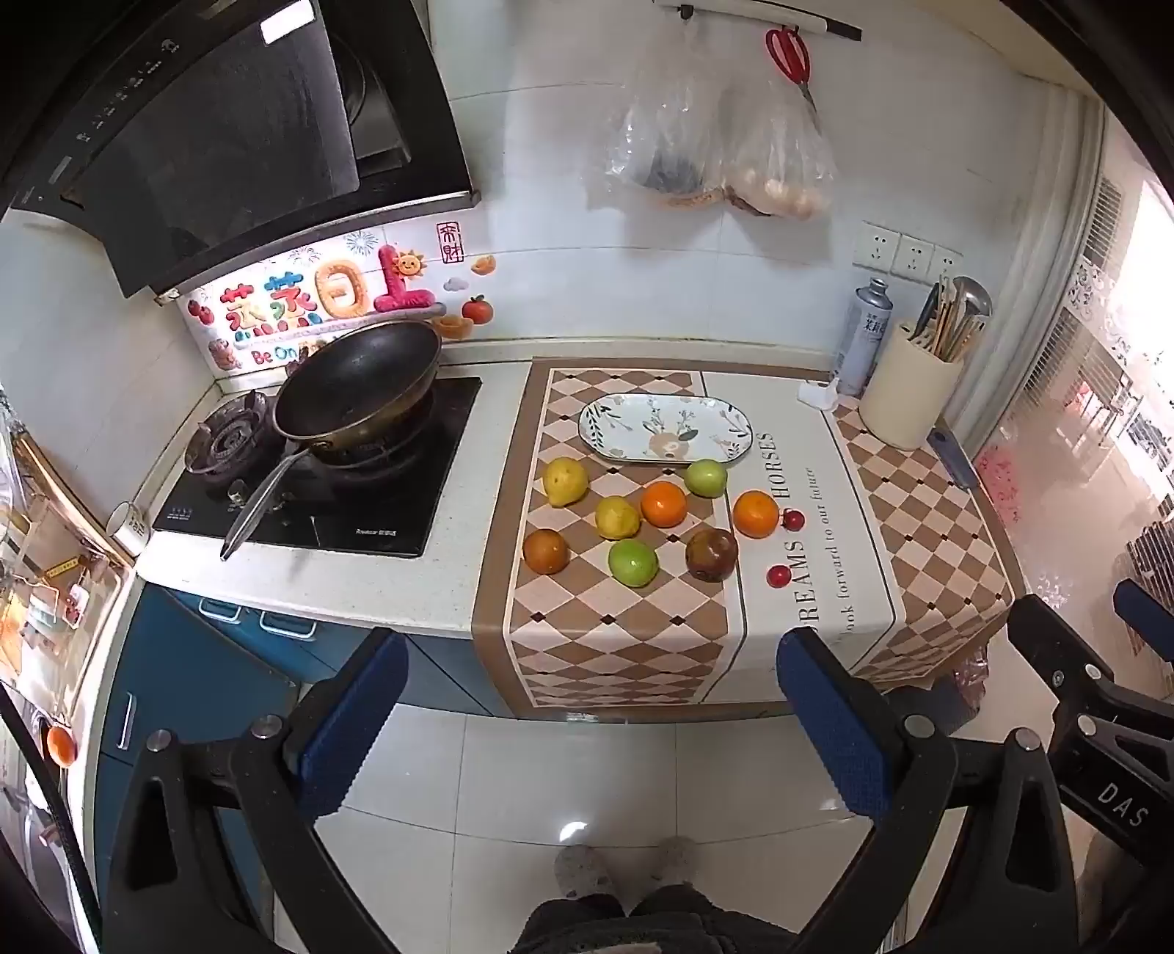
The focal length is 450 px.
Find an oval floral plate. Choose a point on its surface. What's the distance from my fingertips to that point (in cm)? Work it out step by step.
Where the fingertips would meet: pixel (589, 615), depth ≈ 13.1 cm
Oval floral plate: pixel (637, 428), depth ≈ 71.3 cm
Forward = object depth - fingertip depth = 71.3 - 13.1 = 58.2 cm
Right of the fingertips ≈ 7.7 cm
Down from the fingertips ≈ -14.7 cm
Straight-line distance = √(forward² + right² + down²) = √(58.2² + 7.7² + (-14.7)²) = 60.5 cm
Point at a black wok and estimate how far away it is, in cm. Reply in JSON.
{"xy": [352, 389], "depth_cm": 71.4}
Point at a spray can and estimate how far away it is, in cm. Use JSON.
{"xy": [870, 310], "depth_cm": 63.9}
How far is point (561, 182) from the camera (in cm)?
59.1
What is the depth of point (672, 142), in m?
0.45
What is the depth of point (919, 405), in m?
0.61
